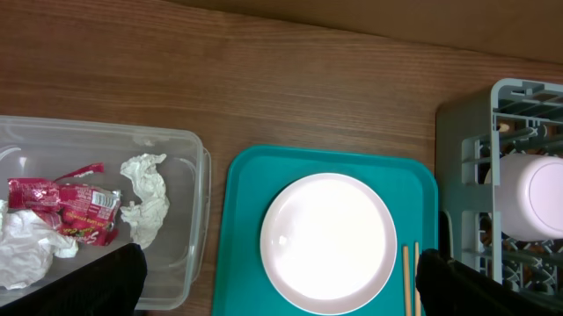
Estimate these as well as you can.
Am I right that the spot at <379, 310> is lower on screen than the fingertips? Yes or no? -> Yes.
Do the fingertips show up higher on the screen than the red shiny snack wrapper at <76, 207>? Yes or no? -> No.
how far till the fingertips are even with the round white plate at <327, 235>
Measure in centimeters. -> 24.2cm.
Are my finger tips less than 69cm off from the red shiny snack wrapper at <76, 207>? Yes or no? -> Yes.
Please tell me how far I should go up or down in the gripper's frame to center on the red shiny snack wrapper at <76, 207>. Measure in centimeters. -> Down 14.4cm.
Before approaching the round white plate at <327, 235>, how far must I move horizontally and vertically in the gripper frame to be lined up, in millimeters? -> Right 64mm / down 201mm.
